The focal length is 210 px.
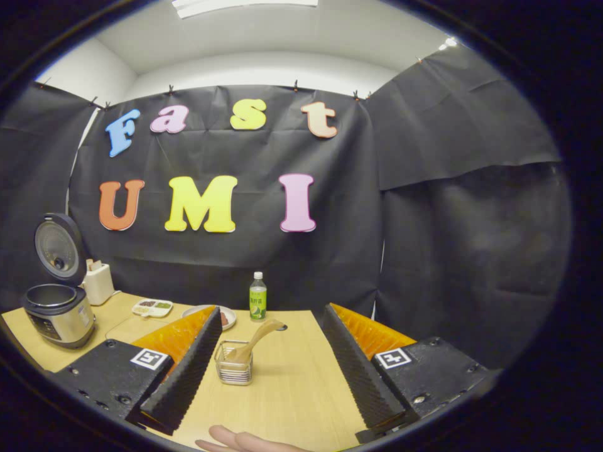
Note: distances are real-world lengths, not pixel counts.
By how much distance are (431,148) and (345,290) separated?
85.8 centimetres

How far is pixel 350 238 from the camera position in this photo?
0.968 metres

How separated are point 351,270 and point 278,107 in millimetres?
1053

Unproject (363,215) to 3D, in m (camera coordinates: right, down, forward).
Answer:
(0.309, -0.058, 0.974)

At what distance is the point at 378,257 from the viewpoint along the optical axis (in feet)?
3.200

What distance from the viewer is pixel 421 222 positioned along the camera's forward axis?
753mm

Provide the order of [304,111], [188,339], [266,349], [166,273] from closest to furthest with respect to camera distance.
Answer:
[188,339] < [266,349] < [166,273] < [304,111]

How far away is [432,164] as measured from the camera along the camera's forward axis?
66.9 cm

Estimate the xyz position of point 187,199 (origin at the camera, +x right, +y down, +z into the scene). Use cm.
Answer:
(-52.4, -14.3, 82.9)

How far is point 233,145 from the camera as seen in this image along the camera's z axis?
88.2 centimetres

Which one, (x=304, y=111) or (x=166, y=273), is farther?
(x=304, y=111)

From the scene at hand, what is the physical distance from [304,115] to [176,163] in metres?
0.739

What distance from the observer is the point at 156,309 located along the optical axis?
555 millimetres

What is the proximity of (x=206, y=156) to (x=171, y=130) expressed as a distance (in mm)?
296

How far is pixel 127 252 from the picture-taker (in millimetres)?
710

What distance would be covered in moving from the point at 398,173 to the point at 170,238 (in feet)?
3.712

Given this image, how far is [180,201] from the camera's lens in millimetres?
818

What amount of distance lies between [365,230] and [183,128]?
1114mm

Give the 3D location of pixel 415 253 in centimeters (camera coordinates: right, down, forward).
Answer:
(49.8, 12.7, 76.9)

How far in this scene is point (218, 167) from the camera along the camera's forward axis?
0.872 metres

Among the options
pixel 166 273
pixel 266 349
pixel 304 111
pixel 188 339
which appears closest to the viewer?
pixel 188 339

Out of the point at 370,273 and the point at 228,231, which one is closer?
the point at 228,231

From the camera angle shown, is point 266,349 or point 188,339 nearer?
point 188,339
